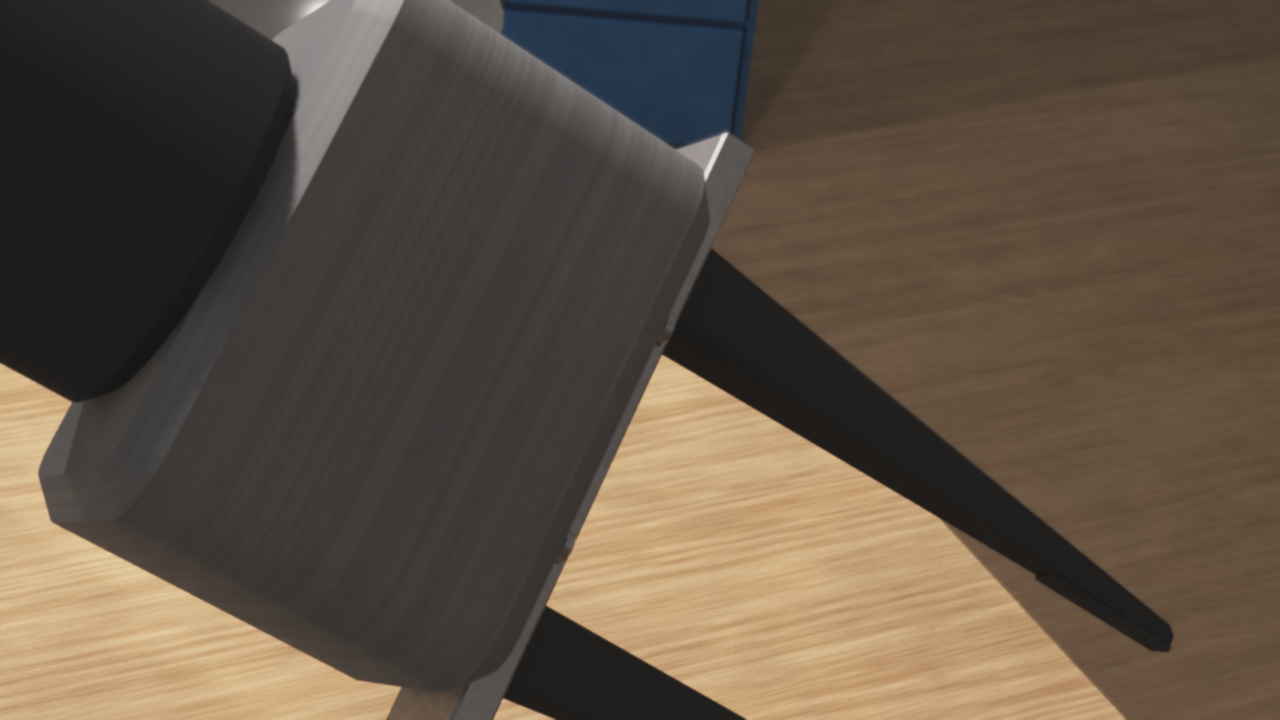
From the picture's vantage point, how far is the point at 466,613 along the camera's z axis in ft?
0.966

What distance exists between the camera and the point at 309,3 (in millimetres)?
876

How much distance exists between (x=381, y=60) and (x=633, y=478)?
372 millimetres

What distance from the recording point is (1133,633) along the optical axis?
0.375 metres

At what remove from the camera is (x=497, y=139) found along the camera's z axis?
0.301 metres

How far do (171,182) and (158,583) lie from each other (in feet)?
1.097

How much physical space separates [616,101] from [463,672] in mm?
2506

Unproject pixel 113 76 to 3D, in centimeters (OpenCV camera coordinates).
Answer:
(-6.4, -3.5, 27.7)

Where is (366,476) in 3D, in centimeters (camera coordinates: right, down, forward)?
(-3.5, 1.5, 28.9)

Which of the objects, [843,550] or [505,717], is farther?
[843,550]

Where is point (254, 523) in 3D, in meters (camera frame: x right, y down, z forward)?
(-0.048, 0.020, 0.283)

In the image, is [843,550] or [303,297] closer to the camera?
[303,297]

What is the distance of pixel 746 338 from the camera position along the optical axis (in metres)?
0.336

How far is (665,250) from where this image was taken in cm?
31.1

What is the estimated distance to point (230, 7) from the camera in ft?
2.852

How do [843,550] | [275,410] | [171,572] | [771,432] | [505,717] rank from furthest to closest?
[771,432] → [843,550] → [505,717] → [171,572] → [275,410]

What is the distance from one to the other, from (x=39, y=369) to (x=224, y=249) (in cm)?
3.0

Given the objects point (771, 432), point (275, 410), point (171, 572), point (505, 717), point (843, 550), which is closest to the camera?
point (275, 410)

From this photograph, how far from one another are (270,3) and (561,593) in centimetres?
35.4

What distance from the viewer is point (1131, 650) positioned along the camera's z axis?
2057mm

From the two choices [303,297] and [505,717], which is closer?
[303,297]

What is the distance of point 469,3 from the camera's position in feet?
2.774

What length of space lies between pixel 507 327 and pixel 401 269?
16 mm
